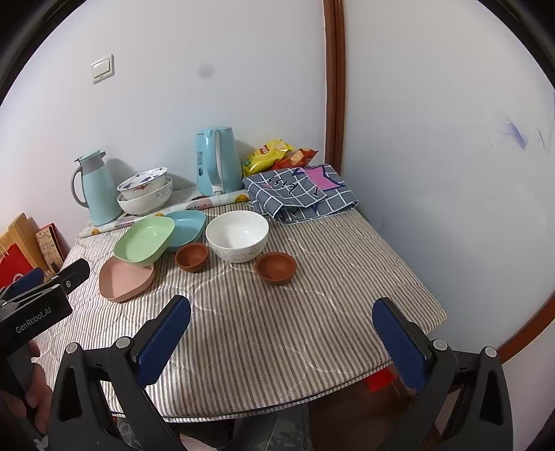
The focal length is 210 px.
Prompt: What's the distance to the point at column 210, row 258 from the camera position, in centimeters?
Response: 42.3 centimeters

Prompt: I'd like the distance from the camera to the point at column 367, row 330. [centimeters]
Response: 29.4 centimeters

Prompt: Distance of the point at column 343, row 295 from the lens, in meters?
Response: 0.347 meters

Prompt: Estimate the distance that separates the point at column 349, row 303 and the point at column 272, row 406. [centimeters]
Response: 20.8 centimeters

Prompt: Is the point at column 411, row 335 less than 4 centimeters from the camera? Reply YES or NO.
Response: NO

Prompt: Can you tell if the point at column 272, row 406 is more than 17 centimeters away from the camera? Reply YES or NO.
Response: YES

